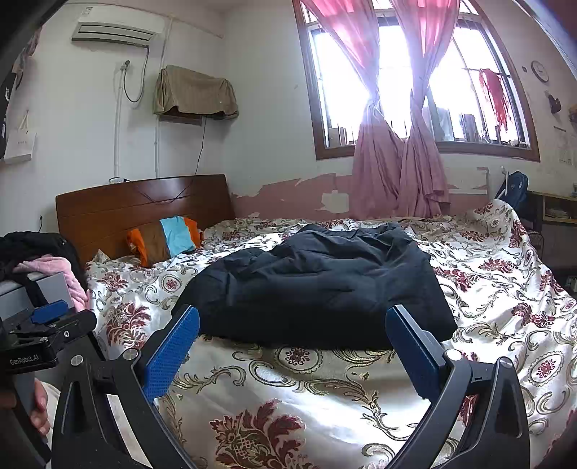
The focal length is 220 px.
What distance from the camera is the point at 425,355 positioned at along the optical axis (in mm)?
66

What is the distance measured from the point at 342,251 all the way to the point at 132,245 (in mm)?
1170

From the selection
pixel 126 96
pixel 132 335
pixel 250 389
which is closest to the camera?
pixel 250 389

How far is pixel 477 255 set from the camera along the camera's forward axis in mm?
631

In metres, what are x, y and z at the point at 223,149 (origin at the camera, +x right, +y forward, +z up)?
(-0.612, 1.840, 0.859)

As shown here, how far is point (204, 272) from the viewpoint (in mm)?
488

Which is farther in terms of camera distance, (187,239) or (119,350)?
(187,239)

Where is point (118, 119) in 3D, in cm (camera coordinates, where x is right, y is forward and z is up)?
(-113.9, 96.9, 82.5)

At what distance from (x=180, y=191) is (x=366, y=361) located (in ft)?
5.142

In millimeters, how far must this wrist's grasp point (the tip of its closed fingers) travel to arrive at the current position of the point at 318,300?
198

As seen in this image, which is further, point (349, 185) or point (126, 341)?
point (349, 185)

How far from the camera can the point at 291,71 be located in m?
1.389

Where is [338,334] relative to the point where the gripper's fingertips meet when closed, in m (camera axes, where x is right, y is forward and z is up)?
(0.069, 0.167, -0.095)

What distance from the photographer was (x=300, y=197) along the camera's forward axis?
1639mm

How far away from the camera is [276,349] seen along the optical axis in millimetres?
336

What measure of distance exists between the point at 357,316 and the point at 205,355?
0.255 m

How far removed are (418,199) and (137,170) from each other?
71.71 inches

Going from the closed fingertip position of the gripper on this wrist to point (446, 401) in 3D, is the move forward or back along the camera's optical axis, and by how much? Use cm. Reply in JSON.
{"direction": "back", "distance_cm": 8.9}

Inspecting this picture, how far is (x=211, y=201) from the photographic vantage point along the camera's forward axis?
5.570ft

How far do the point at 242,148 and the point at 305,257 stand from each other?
1667mm

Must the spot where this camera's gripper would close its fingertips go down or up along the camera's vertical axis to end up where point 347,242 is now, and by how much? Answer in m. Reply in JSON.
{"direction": "up", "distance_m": 0.038}

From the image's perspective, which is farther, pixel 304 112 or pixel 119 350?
pixel 304 112

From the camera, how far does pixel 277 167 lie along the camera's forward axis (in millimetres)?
1670

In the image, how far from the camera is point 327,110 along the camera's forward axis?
141.5 centimetres

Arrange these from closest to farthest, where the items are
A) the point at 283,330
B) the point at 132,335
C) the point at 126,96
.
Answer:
the point at 283,330, the point at 132,335, the point at 126,96

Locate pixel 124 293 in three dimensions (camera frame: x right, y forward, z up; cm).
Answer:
(-62.5, 65.4, -18.9)

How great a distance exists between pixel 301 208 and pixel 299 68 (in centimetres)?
116.1
